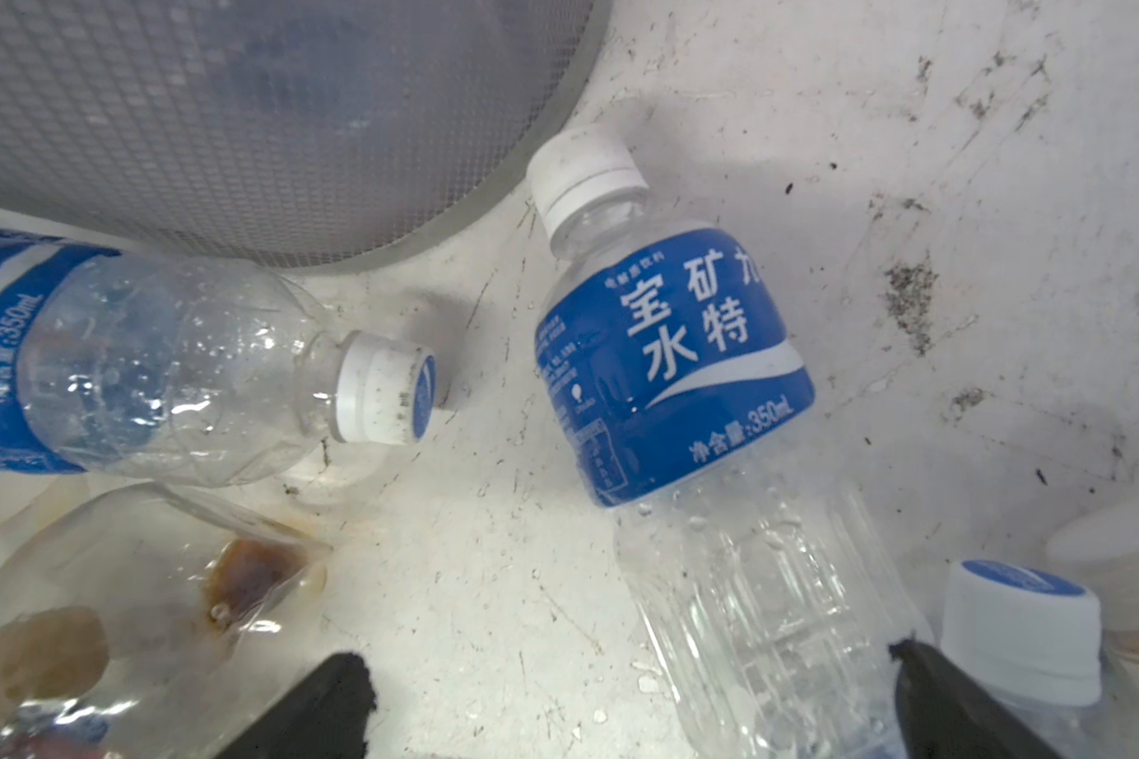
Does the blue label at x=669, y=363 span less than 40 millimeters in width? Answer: no
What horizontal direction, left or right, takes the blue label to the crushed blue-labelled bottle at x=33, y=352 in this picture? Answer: left
